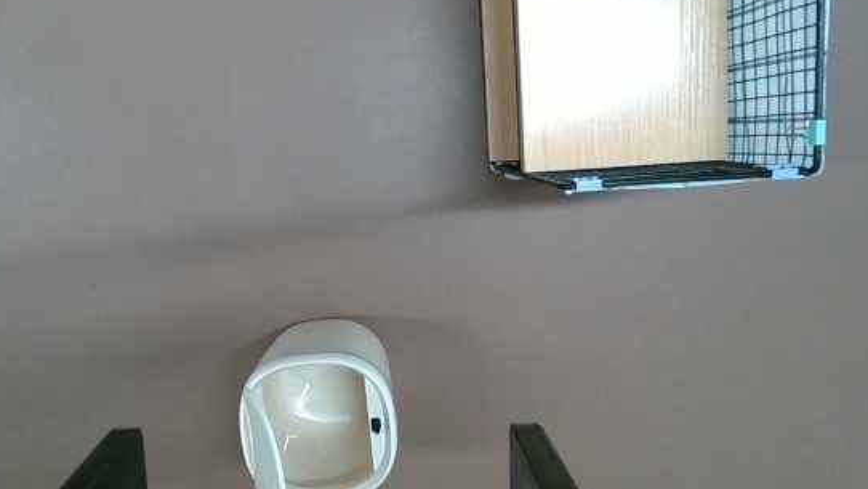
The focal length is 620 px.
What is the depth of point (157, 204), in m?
0.638
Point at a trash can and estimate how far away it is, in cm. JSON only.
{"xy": [317, 400], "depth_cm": 52.4}
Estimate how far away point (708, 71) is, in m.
0.469
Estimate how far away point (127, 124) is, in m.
0.629
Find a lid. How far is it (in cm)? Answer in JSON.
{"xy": [271, 483], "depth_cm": 48.8}
